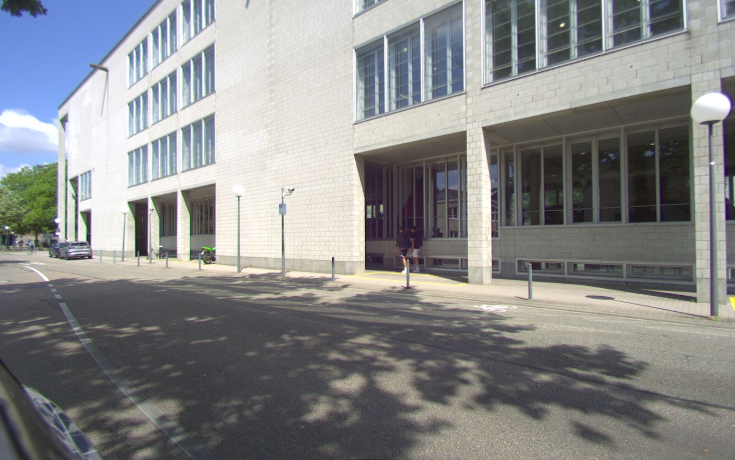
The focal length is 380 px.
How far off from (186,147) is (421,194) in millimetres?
17158

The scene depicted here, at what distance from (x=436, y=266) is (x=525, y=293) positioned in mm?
6268

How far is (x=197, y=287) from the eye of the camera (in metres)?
12.5

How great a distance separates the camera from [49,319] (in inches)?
292

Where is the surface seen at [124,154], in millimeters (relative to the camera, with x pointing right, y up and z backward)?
(-21204, 6422, -34064)

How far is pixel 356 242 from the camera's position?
15.2m

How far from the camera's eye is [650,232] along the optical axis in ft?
36.1

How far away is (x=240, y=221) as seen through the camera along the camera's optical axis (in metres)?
21.0

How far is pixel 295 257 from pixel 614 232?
1240 cm

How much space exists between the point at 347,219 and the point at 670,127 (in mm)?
10823

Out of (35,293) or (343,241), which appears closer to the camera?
(35,293)

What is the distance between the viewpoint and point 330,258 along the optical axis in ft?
52.9

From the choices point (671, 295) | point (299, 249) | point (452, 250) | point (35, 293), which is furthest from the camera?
point (299, 249)

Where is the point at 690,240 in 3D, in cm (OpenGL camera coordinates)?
(897, -32, -1043)

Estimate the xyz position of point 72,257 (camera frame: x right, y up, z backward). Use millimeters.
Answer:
(-23845, -2274, -31530)

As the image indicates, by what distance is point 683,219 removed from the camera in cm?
1185

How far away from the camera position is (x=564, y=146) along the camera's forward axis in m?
15.1

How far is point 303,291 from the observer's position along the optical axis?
1137 cm

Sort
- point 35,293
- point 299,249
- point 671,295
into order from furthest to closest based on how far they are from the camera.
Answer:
point 299,249 → point 35,293 → point 671,295

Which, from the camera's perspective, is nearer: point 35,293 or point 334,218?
point 35,293

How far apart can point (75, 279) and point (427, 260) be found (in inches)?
575

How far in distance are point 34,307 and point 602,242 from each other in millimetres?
15307

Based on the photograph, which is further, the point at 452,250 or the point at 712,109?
the point at 452,250
